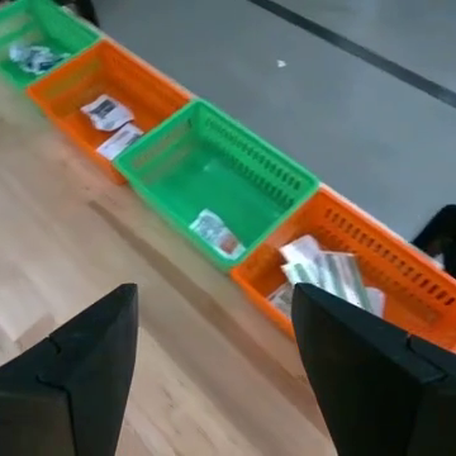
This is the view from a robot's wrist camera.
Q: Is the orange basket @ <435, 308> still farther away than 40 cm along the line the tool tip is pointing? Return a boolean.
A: false
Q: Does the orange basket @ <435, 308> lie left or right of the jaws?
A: right
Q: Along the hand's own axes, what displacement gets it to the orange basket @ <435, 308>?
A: 18.7 cm to the right / 11.5 cm down / 18.1 cm forward
